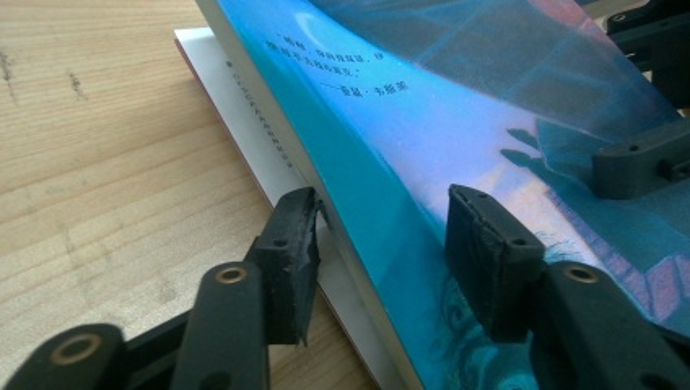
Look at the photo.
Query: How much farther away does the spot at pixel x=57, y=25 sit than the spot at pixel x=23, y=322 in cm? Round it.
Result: ~5 centimeters.
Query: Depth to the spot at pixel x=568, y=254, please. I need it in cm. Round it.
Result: ~12 centimeters.
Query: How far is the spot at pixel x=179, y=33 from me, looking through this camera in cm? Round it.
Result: ~17 centimeters.
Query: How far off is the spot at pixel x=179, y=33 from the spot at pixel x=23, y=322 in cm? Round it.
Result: ~14 centimeters.
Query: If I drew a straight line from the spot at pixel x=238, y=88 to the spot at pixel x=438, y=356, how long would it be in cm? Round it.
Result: ~14 centimeters.
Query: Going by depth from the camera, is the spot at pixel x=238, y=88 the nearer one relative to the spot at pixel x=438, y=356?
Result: No.
